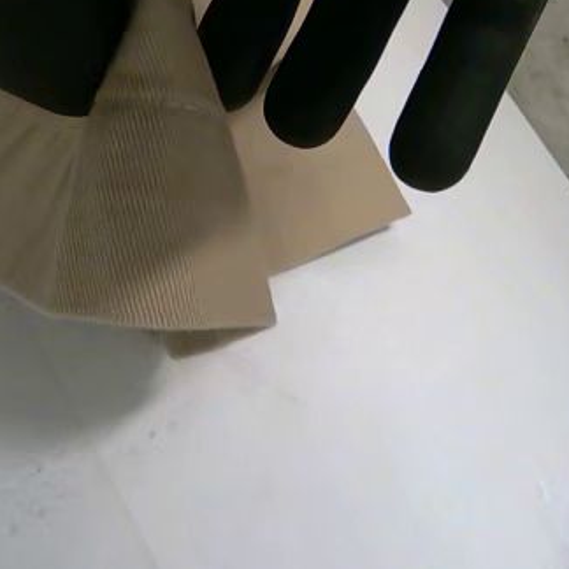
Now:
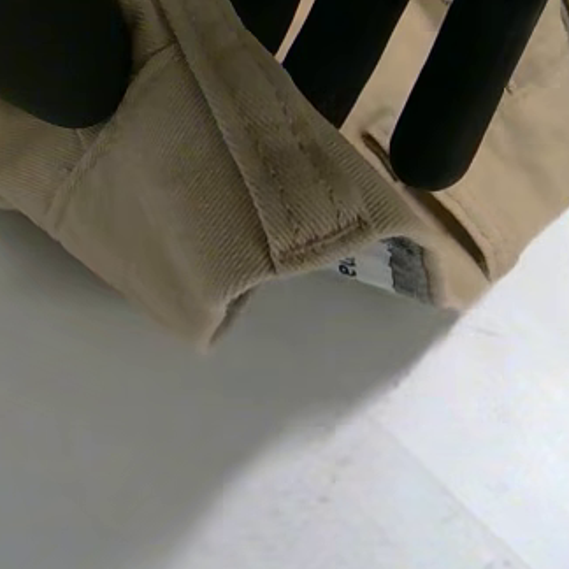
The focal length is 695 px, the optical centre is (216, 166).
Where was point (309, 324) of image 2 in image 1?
[77, 335]
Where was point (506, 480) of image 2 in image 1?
[231, 556]
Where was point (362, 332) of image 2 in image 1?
[138, 358]
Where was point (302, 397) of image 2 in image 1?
[24, 416]
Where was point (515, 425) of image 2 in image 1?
[272, 497]
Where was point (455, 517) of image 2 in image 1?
out of view
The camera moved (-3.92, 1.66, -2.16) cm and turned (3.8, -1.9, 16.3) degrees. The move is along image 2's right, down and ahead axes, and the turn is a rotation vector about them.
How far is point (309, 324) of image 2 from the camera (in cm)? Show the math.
Same point in image 1: (77, 335)
Lens distortion: small
With the camera's turn undone = (77, 335) rotated by (-3.8, 1.9, -16.3) degrees = (158, 413)
Parallax in x = 158 - 309 = -151 px
Pixels from centre = 158 - 216 = -58 px
Depth = (focal length · move right - pixels from centre · move ahead) / parallax = (695 · (-3.92) - (-58) · (-2.16)) / (-151) = (-2724.4 - 125.28) / (-151) = -2849.68 / (-151) = 18.9 cm
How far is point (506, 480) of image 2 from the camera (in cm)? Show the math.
Same point in image 1: (231, 556)
Lens distortion: small
With the camera's turn undone = (231, 556) rotated by (-3.8, 1.9, -16.3) degrees = (375, 596)
Parallax in x = 375 - 506 = -131 px
Pixels from centre = 375 - 216 = 159 px
Depth = (focal length · move right - pixels from centre · move ahead) / parallax = (695 · (-3.92) - 159 · (-2.16)) / (-131) = (-2724.4 - (-343.44)) / (-131) = -2380.96 / (-131) = 18.2 cm
